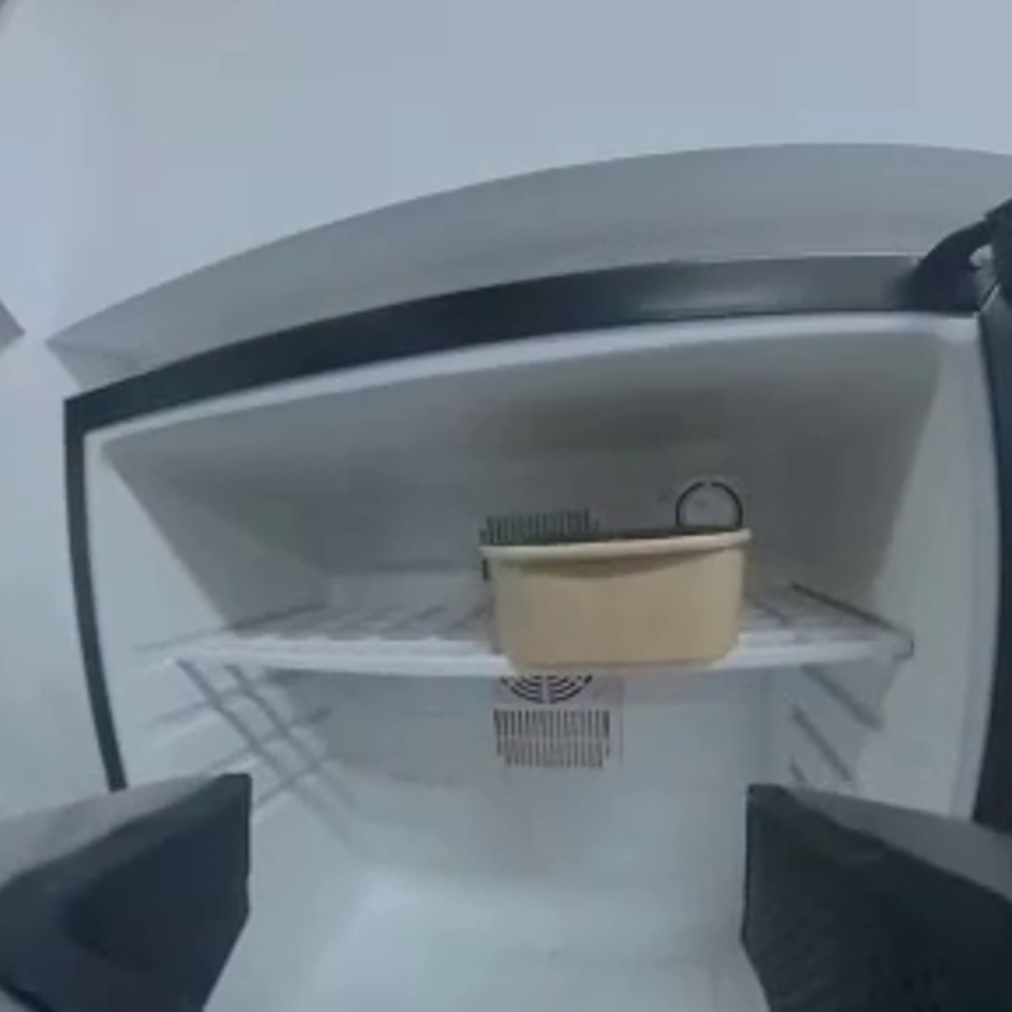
the tan container span across: 2 inches
the tan container distance from viewpoint: 7 inches
longest extent of the tan container: 4 inches
